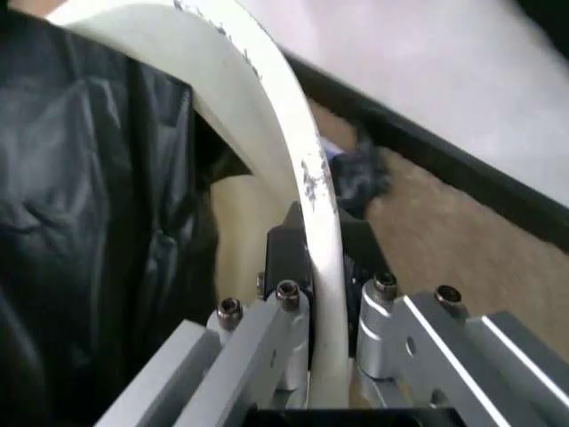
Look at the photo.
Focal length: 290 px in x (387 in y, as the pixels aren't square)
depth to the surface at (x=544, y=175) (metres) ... 0.259
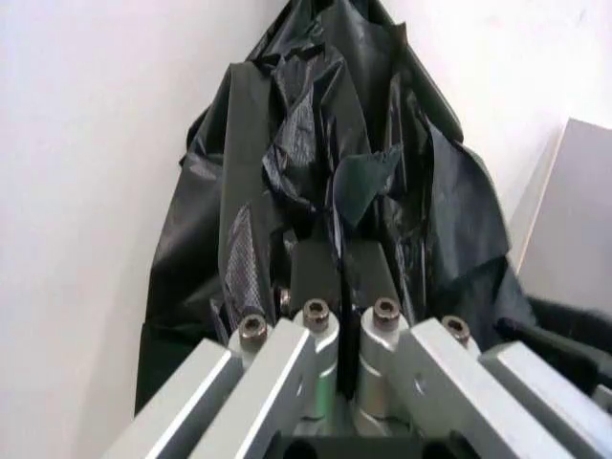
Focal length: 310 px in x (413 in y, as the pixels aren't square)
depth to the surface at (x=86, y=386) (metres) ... 0.313
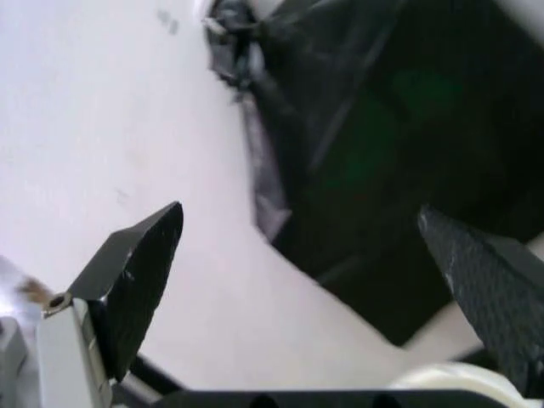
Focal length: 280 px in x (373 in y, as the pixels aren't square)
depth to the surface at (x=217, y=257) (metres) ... 0.538
